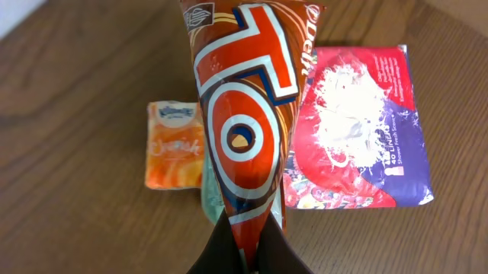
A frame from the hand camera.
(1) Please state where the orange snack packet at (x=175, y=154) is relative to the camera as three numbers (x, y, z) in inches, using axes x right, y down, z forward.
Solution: (-2.1, 0.6, 7.9)
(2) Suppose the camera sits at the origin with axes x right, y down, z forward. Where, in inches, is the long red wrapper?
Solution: (0.1, -1.1, 2.7)
